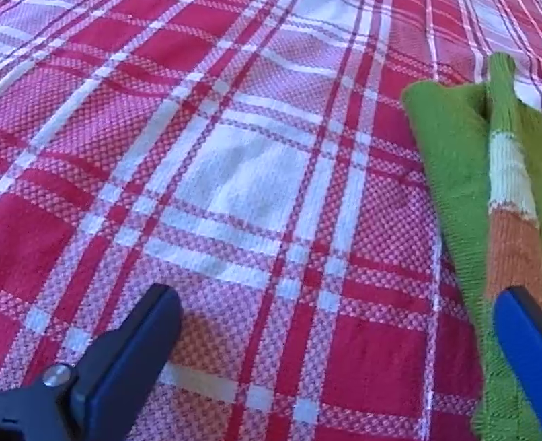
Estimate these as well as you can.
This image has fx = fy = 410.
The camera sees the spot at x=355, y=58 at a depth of 0.223 m.
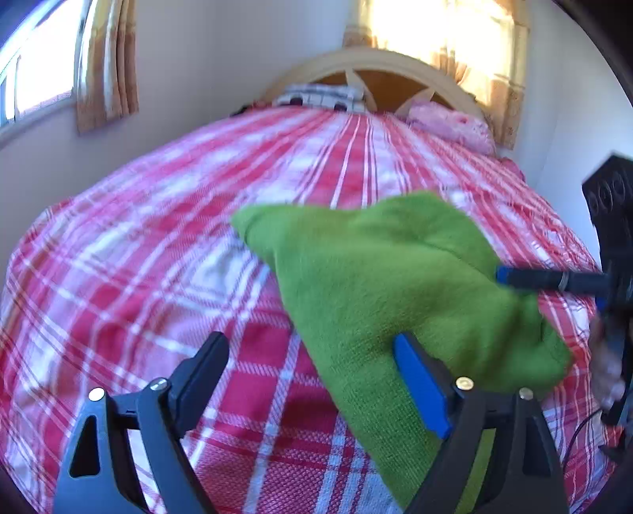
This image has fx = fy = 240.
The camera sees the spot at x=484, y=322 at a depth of 0.123 m.
